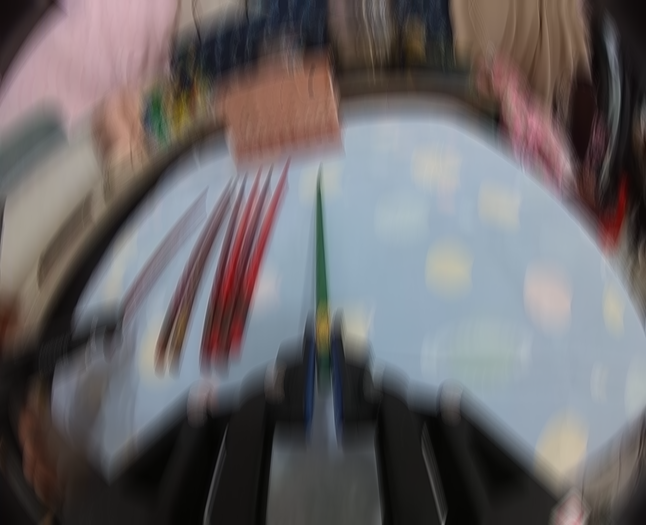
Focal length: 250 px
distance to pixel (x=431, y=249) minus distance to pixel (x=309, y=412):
11.8 centimetres.
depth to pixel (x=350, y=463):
9.7 centimetres.
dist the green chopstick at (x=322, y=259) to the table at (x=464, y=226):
12.6 centimetres.
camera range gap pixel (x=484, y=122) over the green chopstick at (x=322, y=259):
51.2 centimetres.
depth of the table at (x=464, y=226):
18.8 centimetres.
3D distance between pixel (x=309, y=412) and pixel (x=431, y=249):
15.6 centimetres.
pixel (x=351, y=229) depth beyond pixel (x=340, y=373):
13.5 centimetres.
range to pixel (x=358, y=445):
10.3 centimetres.
